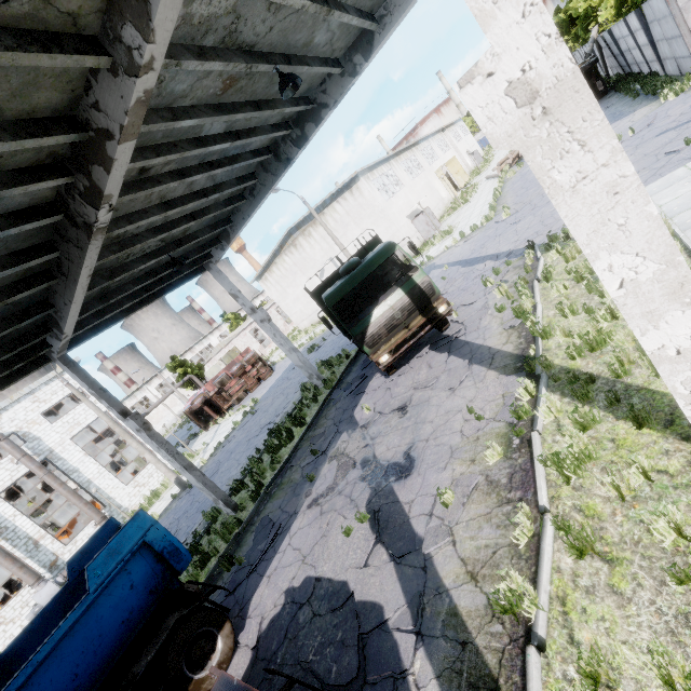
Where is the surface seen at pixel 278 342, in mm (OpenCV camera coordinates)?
(-3271, -131, 16750)

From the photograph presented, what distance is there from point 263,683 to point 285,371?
75.6 feet

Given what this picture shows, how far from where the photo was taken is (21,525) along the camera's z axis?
21.2 metres

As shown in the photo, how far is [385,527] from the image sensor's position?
659 cm

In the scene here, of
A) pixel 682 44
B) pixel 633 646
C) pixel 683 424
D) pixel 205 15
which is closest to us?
pixel 633 646

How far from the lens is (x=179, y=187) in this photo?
9.30 m

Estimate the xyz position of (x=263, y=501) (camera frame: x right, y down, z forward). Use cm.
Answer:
(-267, 511, 1131)

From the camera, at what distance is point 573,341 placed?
706 centimetres

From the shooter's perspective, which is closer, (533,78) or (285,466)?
(533,78)

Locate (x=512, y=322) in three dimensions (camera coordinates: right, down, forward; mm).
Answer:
(4489, -625, 9297)

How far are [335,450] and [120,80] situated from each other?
9.45 m

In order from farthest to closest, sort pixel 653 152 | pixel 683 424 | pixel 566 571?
pixel 653 152
pixel 683 424
pixel 566 571

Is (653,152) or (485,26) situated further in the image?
(653,152)

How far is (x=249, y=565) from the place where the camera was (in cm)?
882

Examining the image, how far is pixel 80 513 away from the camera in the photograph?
83.9 feet

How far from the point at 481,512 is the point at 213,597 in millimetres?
7528

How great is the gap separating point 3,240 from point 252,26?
578cm

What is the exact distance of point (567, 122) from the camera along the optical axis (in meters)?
2.90

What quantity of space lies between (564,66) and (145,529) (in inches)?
342

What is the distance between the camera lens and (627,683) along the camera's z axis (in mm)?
3049

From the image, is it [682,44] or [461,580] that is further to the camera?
[682,44]

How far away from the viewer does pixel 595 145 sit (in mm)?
2912

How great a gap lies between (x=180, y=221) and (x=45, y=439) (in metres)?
22.5
